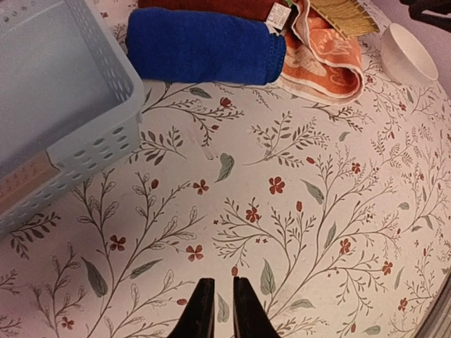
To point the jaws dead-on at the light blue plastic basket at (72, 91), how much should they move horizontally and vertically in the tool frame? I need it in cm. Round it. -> left by 15 centimeters and up by 7 centimeters
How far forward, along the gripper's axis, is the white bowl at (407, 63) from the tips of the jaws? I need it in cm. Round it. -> about 23 centimeters
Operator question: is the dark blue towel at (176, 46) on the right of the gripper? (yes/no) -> no
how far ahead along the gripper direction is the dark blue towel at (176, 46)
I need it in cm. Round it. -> about 15 centimeters
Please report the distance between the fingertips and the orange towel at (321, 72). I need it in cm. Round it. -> about 25 centimeters
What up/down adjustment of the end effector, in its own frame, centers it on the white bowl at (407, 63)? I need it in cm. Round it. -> up by 11 centimeters
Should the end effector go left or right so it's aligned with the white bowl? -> right
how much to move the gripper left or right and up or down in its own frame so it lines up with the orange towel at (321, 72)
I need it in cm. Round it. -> right by 11 centimeters and up by 8 centimeters
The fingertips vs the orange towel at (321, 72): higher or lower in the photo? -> lower
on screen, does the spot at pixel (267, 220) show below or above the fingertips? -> above
